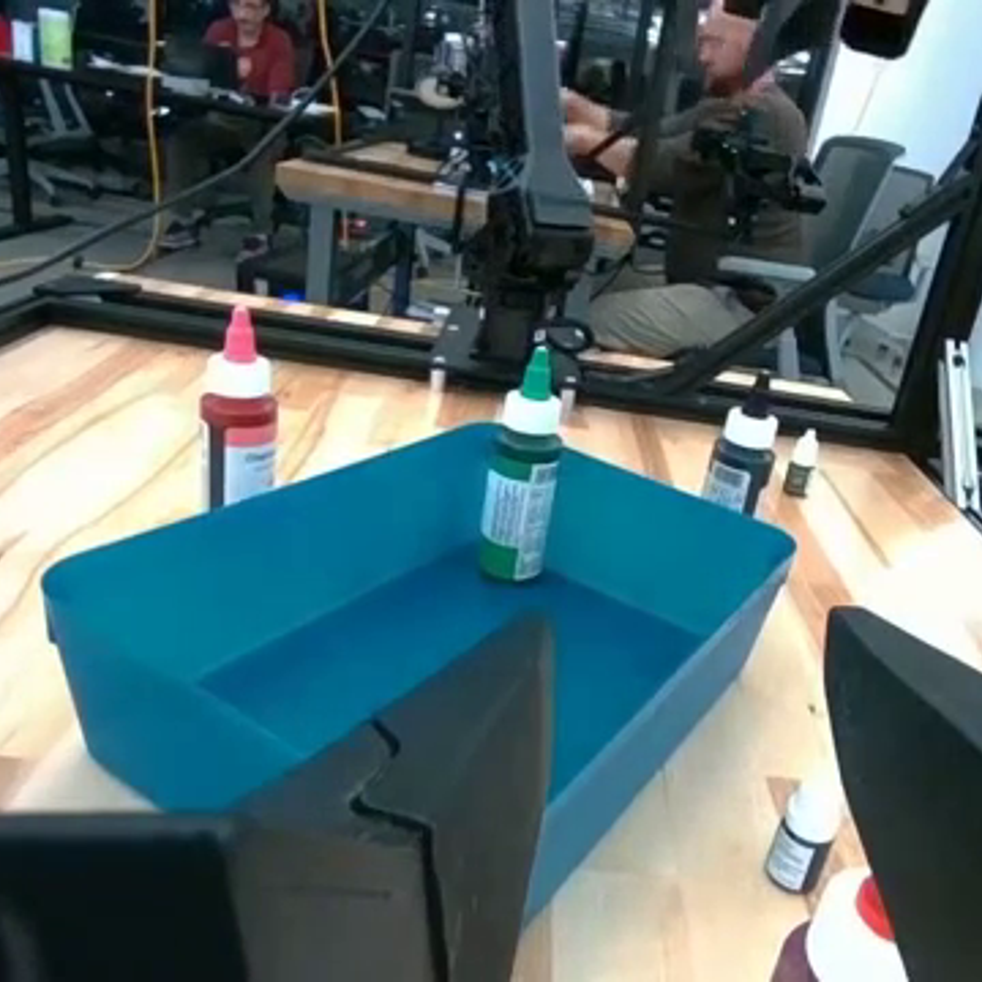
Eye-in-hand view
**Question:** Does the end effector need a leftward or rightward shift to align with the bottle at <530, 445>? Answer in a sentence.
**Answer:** To grasp the bottle at <530, 445>, the jaws have to slide left.

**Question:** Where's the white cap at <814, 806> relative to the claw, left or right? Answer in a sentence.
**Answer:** With respect to the fingers, the white cap at <814, 806> is located on the right.

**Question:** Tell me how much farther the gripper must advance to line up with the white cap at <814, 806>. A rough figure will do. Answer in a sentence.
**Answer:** In the gripper's forward direction, the gap from the tips to the white cap at <814, 806> measures 15 cm.

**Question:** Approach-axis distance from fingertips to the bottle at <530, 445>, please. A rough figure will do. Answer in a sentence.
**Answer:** The gripper's remaining advance to be level with the bottle at <530, 445> is 32 cm.

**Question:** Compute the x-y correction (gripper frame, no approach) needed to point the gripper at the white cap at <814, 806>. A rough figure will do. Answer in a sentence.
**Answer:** To line the gripper up with the white cap at <814, 806> in its own frame, it should move 6 cm right and 14 cm down.

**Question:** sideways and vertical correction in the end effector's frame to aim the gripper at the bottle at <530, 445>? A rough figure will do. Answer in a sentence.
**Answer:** To center the bottle at <530, 445> on the tool axis, the gripper moves 5 cm left and 7 cm down.

